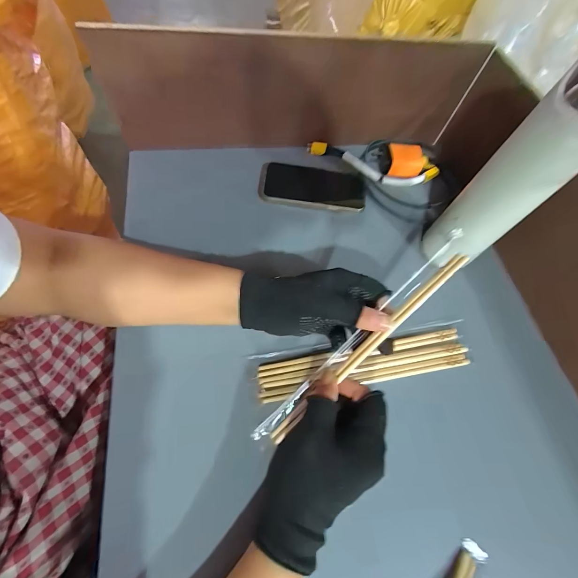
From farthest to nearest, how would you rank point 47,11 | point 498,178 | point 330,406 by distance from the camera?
point 47,11
point 498,178
point 330,406

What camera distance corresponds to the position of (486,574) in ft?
0.89

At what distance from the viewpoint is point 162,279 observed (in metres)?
0.28

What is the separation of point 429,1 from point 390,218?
0.72 meters

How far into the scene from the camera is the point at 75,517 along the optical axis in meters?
0.30

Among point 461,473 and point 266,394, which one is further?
point 461,473

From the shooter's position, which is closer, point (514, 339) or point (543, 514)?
point (543, 514)

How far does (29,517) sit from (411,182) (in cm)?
59.4

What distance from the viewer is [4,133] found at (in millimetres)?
363

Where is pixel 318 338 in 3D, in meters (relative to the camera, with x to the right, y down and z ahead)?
(0.034, 0.057, 0.339)

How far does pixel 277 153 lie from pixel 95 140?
3.712 ft

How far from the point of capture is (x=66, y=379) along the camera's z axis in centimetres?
36.6

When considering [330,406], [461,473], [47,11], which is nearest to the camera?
[330,406]

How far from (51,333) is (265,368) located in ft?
0.93

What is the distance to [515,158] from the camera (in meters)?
0.27

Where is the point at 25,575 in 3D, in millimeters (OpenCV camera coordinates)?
(-236, 256, 265)

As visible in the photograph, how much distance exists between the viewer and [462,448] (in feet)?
1.15

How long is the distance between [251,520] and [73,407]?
0.26 metres

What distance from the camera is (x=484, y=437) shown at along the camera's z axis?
348mm

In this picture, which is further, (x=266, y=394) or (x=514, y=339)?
(x=514, y=339)

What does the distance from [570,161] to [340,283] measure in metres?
0.21

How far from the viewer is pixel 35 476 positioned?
0.960 ft

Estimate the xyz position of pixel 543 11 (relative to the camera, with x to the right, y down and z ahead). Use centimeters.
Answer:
(57.9, -63.2, 67.5)
